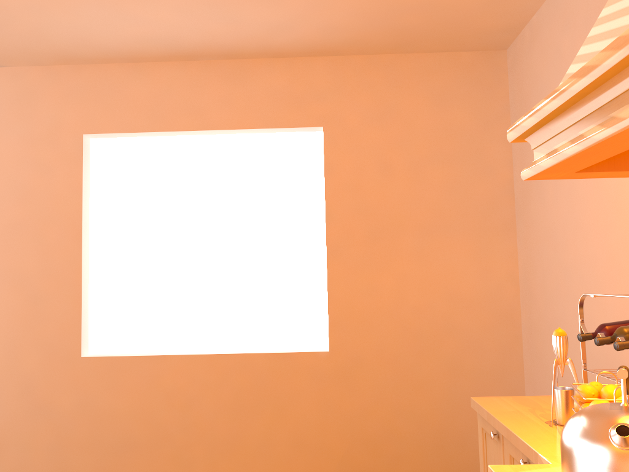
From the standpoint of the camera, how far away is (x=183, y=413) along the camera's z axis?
322 cm

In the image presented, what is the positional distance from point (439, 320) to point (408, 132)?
1.15 meters

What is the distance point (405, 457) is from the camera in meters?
3.17

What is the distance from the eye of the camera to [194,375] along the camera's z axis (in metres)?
3.24

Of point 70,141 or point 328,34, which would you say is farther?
point 70,141

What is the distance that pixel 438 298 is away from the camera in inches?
128

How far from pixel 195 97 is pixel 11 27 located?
3.36 feet

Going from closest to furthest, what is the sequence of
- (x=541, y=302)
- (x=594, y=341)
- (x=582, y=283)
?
(x=594, y=341) < (x=582, y=283) < (x=541, y=302)

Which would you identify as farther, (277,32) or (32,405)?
(32,405)

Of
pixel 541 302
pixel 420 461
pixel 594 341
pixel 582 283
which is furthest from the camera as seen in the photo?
pixel 420 461

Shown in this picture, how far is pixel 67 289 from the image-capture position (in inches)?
130

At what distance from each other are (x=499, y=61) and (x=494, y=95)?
22cm

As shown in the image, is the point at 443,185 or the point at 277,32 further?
the point at 443,185

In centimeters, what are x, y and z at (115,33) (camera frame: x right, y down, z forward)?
(-109, -111, 299)

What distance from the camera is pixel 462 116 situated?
332 cm

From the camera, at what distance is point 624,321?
1818 mm

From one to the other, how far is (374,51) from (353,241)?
1162 millimetres

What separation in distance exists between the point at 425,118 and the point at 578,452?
257cm

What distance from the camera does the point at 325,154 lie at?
3323 mm

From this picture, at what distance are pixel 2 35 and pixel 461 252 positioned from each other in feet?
9.39

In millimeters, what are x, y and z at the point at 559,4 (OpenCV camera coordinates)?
(1167, -1100, 2591)

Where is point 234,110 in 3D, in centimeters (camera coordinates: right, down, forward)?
(-49, -77, 336)

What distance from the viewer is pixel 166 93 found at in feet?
11.1
